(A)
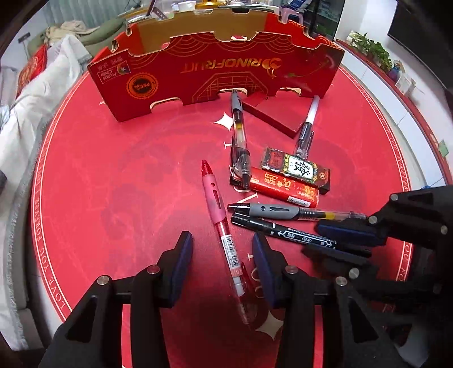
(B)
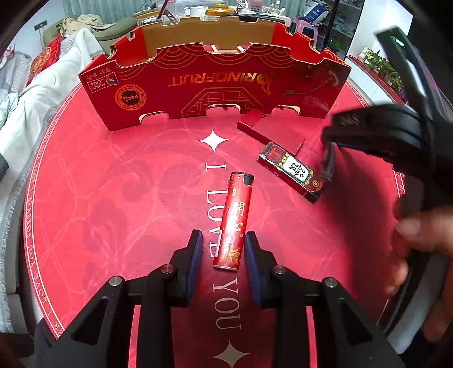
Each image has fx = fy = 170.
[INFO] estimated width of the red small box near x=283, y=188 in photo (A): 1.9 centimeters
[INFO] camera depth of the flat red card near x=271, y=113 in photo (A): 16.4 centimeters
